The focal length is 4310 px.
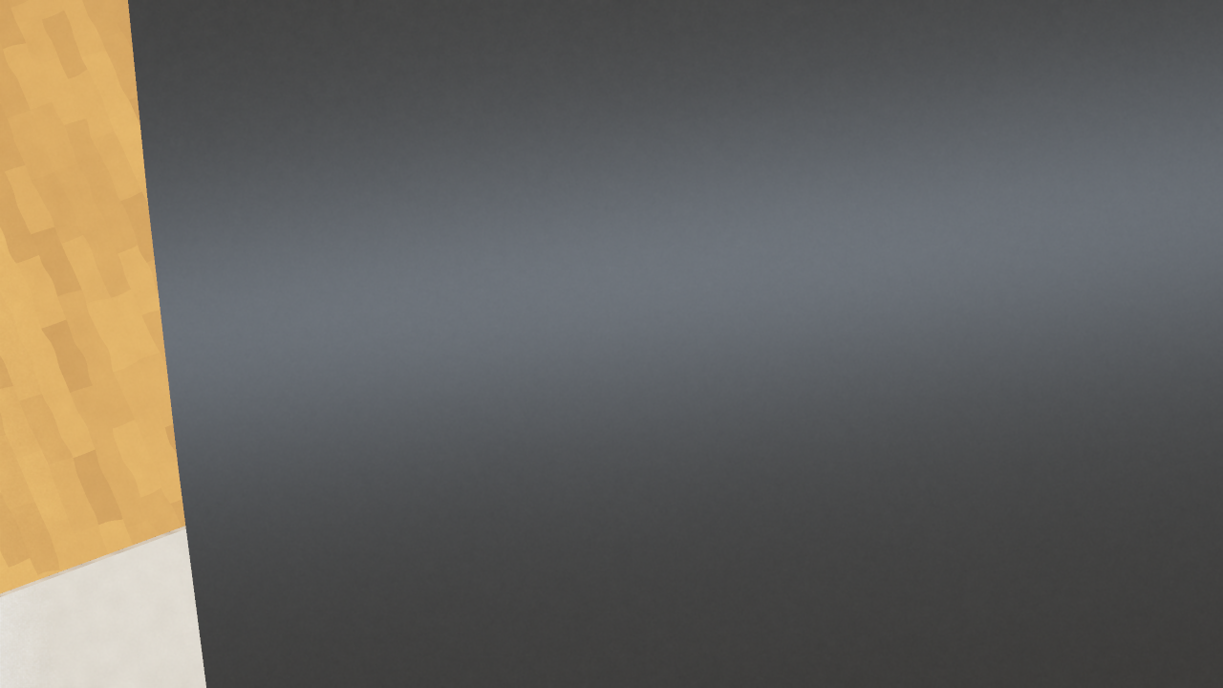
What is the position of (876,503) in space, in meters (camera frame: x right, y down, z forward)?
(0.024, 0.014, 0.387)

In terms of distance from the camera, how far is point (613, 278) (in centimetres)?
38.1

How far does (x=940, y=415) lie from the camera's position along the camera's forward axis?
0.384 metres

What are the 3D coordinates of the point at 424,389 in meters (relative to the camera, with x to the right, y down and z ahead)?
(-0.016, 0.004, 0.380)

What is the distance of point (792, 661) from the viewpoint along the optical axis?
0.393 metres

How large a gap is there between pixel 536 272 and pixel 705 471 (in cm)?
2.3

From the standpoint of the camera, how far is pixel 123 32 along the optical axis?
2.187 meters

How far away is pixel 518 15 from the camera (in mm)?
389

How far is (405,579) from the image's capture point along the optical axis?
1.261ft

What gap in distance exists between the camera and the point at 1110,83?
386mm

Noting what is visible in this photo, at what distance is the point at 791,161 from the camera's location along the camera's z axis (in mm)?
383

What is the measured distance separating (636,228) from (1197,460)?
5.5 centimetres

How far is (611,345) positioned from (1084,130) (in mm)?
47

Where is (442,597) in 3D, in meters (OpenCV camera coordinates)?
(-0.015, 0.023, 0.385)

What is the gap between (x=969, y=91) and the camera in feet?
1.264

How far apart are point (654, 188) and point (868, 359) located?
2.4cm

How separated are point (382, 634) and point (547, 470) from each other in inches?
0.84

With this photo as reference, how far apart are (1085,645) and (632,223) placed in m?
0.059
